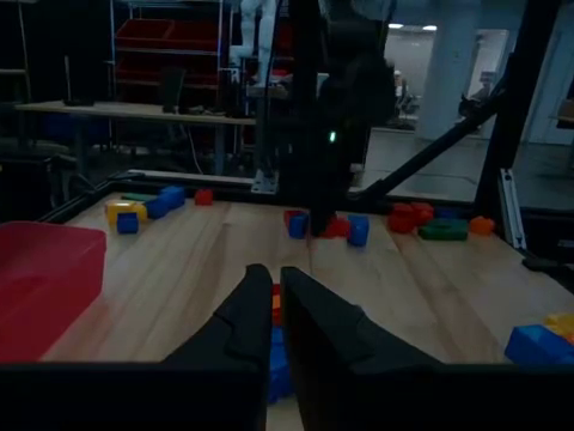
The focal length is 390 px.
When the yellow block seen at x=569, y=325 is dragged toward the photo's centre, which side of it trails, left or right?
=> right
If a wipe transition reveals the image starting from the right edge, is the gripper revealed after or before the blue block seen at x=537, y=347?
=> after
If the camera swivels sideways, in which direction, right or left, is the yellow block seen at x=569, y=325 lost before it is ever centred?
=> left
